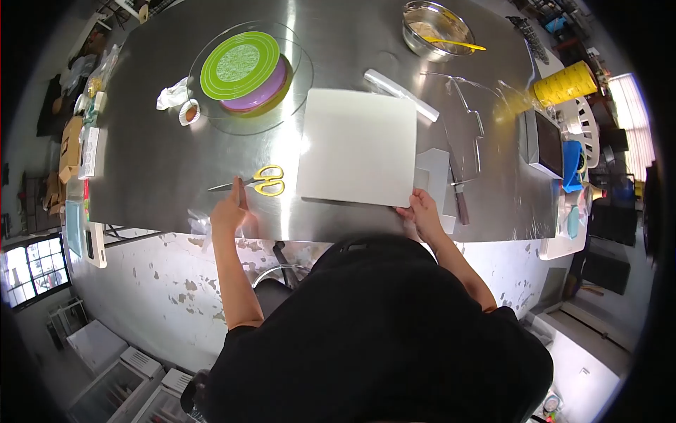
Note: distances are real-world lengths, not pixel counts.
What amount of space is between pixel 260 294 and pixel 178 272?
131.8 centimetres

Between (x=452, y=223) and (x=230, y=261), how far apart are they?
0.514 metres

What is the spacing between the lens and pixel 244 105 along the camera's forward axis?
0.482 meters

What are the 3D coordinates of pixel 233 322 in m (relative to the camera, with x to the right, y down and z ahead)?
(-0.182, 0.200, 0.338)

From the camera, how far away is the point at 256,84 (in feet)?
1.238

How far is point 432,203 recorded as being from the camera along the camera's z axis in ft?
1.352

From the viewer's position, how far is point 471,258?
1407 mm

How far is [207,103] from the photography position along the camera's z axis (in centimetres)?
48.0

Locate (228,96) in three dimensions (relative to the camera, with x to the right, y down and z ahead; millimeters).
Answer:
(-222, -256, 378)

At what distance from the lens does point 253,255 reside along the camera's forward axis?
1.357 meters

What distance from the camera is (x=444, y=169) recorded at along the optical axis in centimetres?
48.1

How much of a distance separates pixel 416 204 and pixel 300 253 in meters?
1.005

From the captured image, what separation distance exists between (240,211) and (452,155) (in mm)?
524

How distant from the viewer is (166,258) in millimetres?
1417

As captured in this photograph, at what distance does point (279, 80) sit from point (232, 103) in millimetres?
143

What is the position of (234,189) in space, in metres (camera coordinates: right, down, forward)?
(-0.213, -0.056, 0.440)

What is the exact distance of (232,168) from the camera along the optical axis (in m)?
0.483
